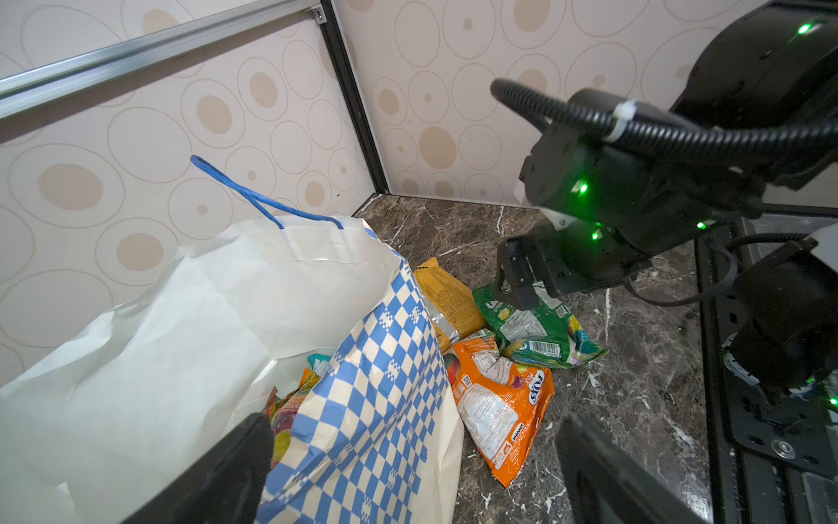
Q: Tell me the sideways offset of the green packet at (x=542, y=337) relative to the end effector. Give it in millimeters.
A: right: 165 millimeters
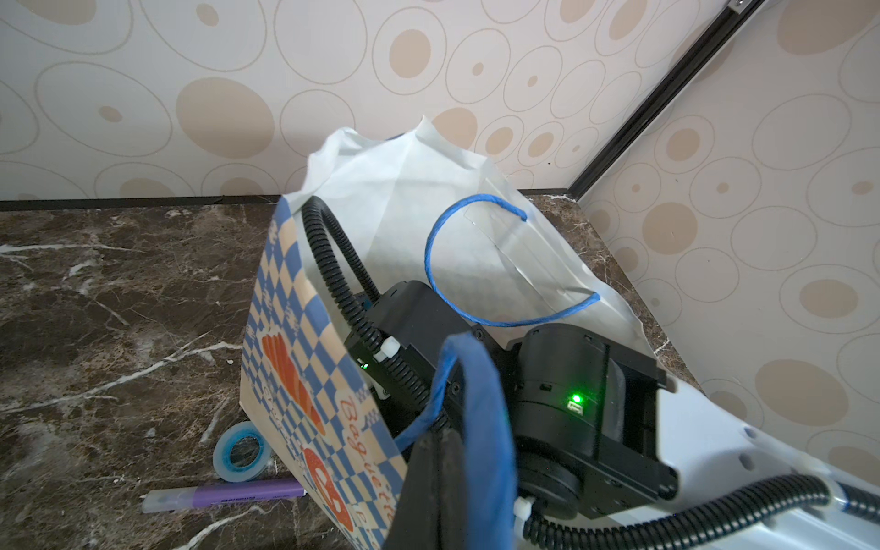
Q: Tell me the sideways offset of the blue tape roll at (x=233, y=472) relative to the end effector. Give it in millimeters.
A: left: 193 millimeters
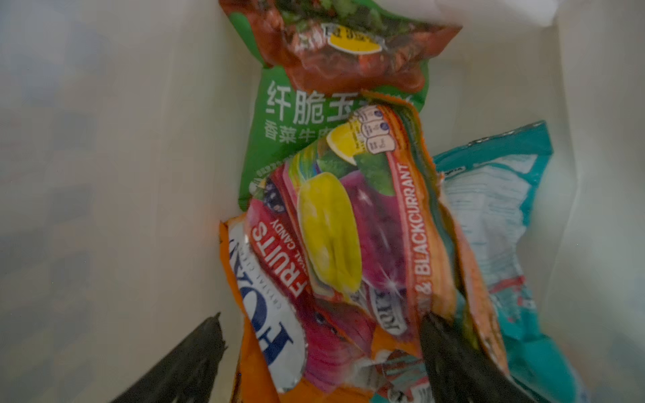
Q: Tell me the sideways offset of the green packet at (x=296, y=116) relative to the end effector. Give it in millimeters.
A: left: 14 millimeters
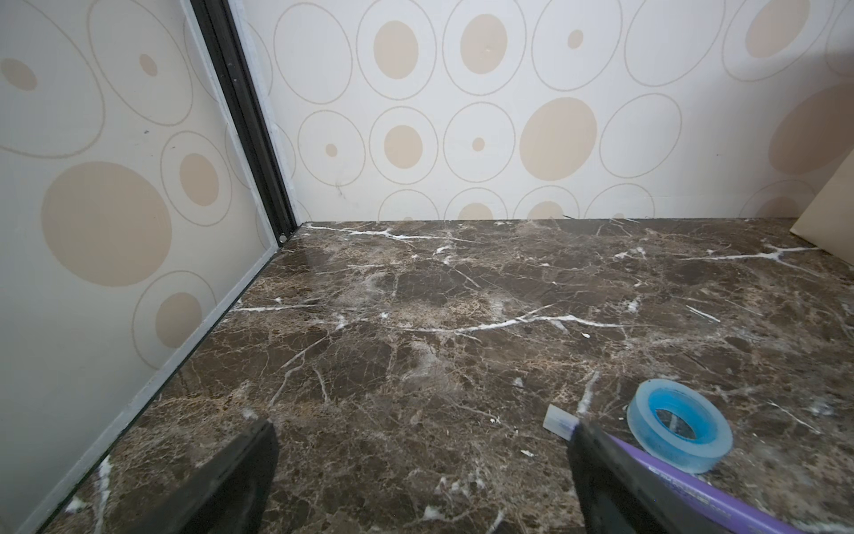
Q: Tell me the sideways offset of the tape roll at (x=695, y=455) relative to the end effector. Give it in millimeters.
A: right: 156 millimeters
